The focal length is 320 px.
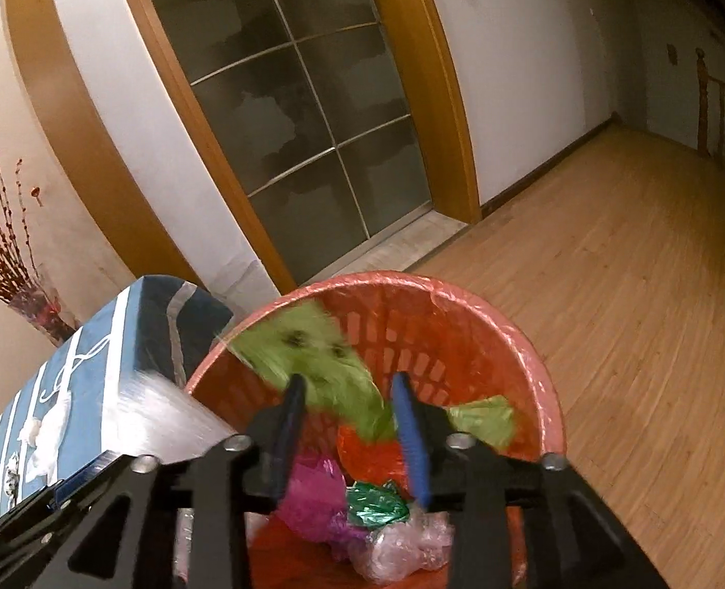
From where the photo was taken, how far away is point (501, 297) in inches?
45.47

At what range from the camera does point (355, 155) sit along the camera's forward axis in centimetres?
132.7

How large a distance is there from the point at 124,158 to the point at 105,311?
0.497m

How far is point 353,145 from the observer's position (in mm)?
1301

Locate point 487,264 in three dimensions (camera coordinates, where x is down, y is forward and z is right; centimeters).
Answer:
(-13.1, 130.4, 54.1)

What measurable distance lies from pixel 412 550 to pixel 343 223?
1.383m

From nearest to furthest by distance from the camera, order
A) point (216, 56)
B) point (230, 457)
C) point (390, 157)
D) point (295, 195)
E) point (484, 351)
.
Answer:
point (230, 457), point (484, 351), point (216, 56), point (295, 195), point (390, 157)

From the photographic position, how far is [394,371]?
0.326m

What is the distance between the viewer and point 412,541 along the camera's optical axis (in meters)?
0.203

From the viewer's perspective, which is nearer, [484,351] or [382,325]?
[484,351]

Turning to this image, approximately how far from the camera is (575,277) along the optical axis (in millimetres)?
1098

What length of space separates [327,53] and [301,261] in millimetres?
943

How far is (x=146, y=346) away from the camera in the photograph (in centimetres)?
31.7

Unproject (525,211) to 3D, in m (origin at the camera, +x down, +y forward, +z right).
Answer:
(-0.443, 1.494, 0.866)

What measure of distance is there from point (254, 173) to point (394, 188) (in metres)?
0.703

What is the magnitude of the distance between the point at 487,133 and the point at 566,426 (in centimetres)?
129.1

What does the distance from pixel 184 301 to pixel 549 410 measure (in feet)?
1.895

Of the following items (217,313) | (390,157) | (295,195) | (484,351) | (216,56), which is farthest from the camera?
(390,157)

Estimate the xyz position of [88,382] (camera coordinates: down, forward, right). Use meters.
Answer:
(0.108, 0.275, -0.340)

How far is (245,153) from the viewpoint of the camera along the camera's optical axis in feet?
3.530

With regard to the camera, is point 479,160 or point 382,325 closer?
point 382,325

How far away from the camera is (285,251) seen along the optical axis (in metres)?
1.368
